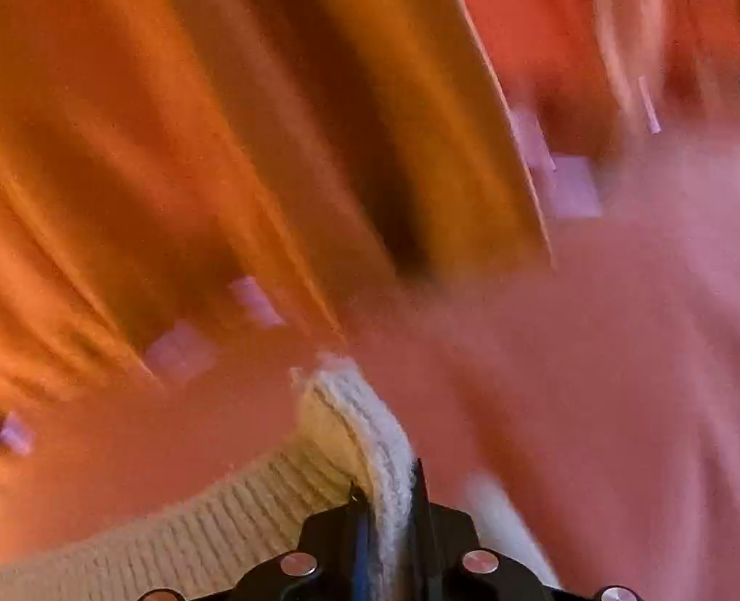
The actual distance between pixel x=507, y=122 and pixel x=300, y=173 is close to 136 mm.
The distance from the camera to pixel x=290, y=572 is 73 mm.
Pixel x=507, y=122 sits 248 mm from the camera.
The camera sees pixel x=300, y=173 at a depth of 288 mm.
The estimated depth of pixel x=425, y=154 from the camera is 288 mm.
The distance from the camera to pixel x=679, y=533 is 136 mm.
From the look of it, pixel x=140, y=492 is 289 mm from the camera.
